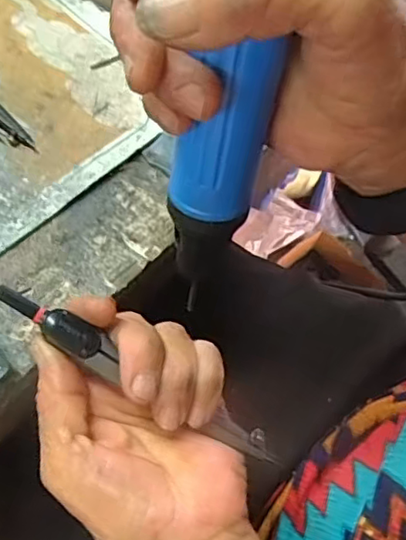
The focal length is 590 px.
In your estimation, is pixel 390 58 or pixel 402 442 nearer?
pixel 390 58

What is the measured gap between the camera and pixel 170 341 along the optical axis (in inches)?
9.07

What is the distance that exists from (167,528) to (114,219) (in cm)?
17.8

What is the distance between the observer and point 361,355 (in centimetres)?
41.9

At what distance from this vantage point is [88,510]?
204mm

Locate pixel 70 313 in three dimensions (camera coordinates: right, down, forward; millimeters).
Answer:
(-52, 17, 226)

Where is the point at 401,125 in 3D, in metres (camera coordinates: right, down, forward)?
(0.063, -0.045, 0.202)

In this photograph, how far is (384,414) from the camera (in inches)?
12.16

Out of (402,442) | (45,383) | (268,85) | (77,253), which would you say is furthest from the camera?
(77,253)

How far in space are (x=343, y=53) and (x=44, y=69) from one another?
0.835 ft

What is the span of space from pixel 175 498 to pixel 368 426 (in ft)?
0.45

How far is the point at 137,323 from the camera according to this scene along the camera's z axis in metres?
0.23

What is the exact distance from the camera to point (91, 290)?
30.5 cm

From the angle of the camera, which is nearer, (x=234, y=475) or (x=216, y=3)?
(x=216, y=3)

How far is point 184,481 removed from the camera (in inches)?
8.46

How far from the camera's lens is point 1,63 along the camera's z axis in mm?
379

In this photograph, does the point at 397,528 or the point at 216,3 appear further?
the point at 397,528

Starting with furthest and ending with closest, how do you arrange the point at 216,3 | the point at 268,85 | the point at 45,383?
the point at 45,383 > the point at 268,85 > the point at 216,3

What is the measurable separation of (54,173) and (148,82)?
166 mm

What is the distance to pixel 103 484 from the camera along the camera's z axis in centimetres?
20.6

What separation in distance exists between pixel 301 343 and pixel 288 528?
0.556ft

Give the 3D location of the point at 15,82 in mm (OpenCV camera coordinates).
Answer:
(-115, -113, 372)

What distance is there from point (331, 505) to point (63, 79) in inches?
11.49
